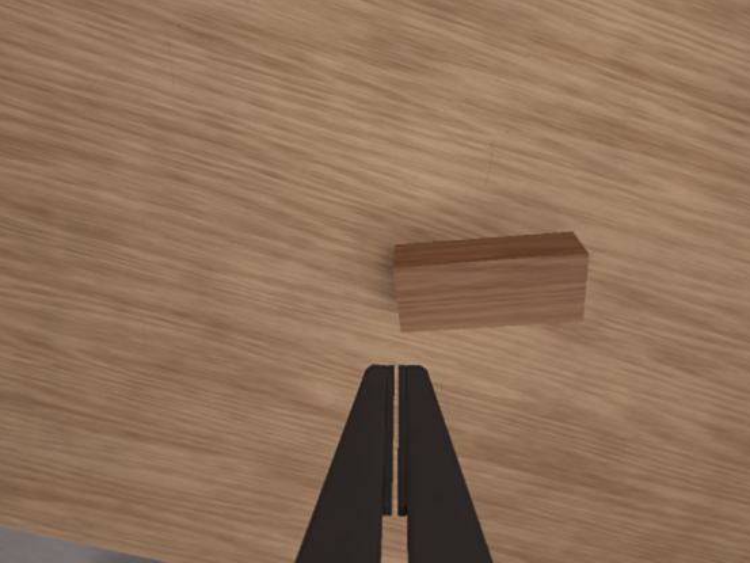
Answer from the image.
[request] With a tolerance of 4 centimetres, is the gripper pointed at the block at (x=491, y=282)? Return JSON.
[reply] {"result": false}
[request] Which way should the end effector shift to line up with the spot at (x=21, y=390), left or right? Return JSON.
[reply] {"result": "left"}
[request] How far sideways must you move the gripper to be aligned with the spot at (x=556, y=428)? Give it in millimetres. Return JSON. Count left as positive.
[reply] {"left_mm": -116}
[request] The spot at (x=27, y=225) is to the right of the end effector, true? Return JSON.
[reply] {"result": false}
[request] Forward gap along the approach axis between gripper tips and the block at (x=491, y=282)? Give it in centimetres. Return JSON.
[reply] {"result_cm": 12.6}
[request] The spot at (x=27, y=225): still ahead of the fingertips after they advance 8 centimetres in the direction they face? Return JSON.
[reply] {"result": true}
